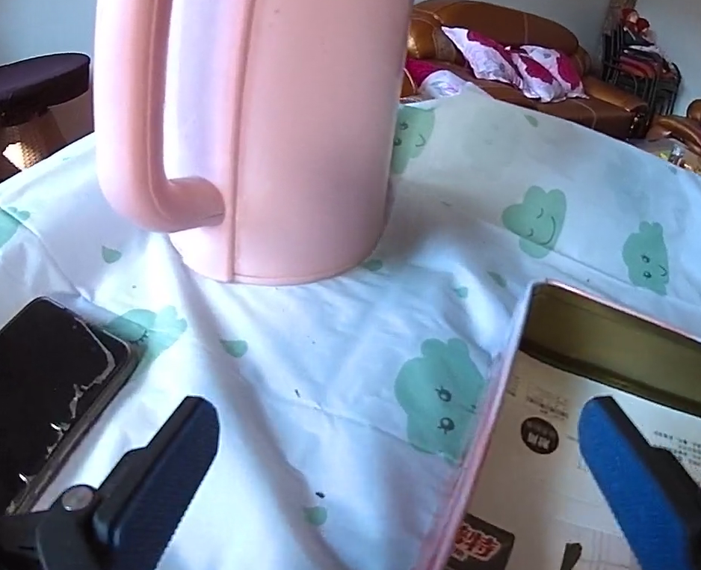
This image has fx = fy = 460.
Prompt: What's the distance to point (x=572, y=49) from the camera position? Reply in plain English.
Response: Point (x=572, y=49) sits about 294.8 cm away.

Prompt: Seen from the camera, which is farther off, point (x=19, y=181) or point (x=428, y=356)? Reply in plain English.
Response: My answer is point (x=19, y=181).

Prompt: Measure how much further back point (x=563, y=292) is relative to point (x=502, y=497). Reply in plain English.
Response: Point (x=563, y=292) is 3.5 cm farther back.

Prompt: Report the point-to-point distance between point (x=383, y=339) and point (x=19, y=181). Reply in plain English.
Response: Straight line: 25.4 cm.

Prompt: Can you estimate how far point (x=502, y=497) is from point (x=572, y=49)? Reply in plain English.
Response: 379.1 cm

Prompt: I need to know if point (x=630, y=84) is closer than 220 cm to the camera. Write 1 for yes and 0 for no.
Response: 0

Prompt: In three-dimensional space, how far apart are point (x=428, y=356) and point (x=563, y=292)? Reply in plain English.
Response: Around 6.8 cm.

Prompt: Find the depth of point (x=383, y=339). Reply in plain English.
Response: About 21.3 cm from the camera.

